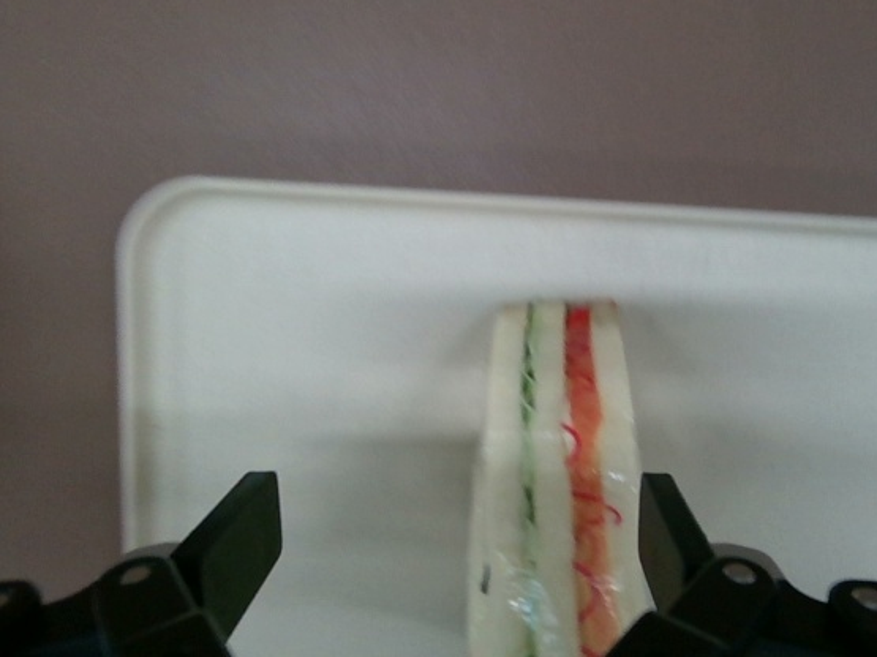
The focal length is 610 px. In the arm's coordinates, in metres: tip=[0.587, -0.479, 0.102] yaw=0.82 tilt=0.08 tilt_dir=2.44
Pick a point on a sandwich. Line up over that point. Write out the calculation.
Sandwich: at (557, 485)
Going straight down, the gripper lands at: (470, 451)
Gap right in the image ≈ 0.025 m
Gap up in the image ≈ -0.005 m
Image right, in the arm's axes = (cos(yaw), sin(yaw)) = (cos(0.82), sin(0.82)) = (0.682, 0.731)
Image up, in the arm's axes = (-sin(yaw), cos(yaw)) = (-0.731, 0.682)
Move = gap right · image right + gap up · image up = 0.025 · (0.682, 0.731) + (-0.005) · (-0.731, 0.682) = (0.021, 0.015) m
Goal = tip + move = (0.587, -0.479) + (0.021, 0.015) = (0.608, -0.464) m
Length of the move = √(0.021² + 0.015²) = 0.026 m
Lined up to begin with (within 0.02 m)? 0.026 ≥ 0.02, so no
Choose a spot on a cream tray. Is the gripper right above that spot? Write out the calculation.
Cream tray: at (285, 341)
Going straight down, the gripper lands at: (470, 451)
Gap right in the image ≈ -0.079 m
Gap up in the image ≈ 0.023 m
Image right, in the arm's axes = (cos(yaw), sin(yaw)) = (cos(0.82), sin(0.82)) = (0.682, 0.731)
Image up, in the arm's axes = (-sin(yaw), cos(yaw)) = (-0.731, 0.682)
Move = gap right · image right + gap up · image up = -0.079 · (0.682, 0.731) + 0.023 · (-0.731, 0.682) = (-0.071, -0.042) m
Goal = tip + move = (0.587, -0.479) + (-0.071, -0.042) = (0.516, -0.521) m
Length of the move = √((-0.071)² + (-0.042)²) = 0.082 m
Lined up (within 0.02 m)? 0.082 ≥ 0.02, so no
